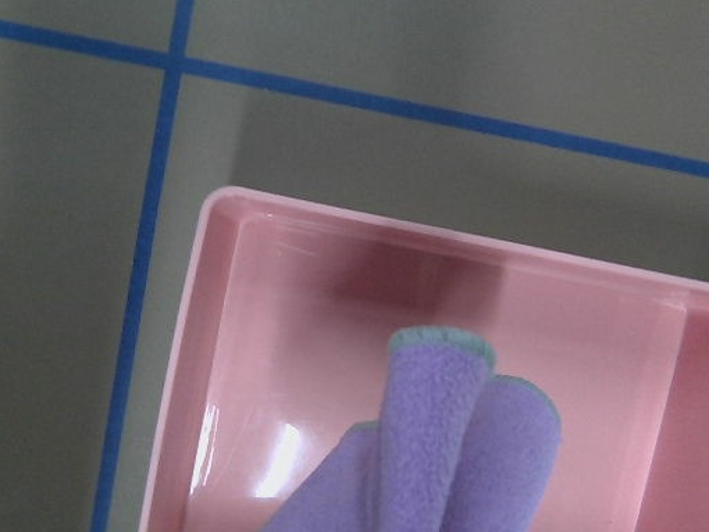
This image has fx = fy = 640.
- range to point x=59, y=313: 382 millimeters
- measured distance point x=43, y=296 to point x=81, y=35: 154 millimeters
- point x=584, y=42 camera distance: 404 millimeters
